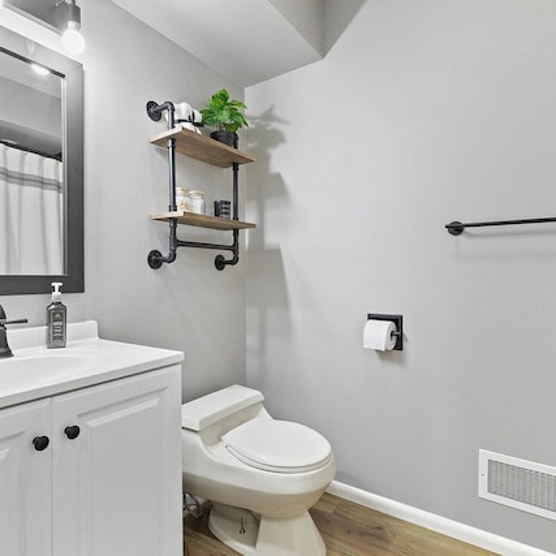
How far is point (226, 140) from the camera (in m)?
1.79
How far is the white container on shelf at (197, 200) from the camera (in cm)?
169.7
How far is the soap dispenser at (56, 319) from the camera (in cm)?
124.1
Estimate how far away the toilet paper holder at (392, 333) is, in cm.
169.1
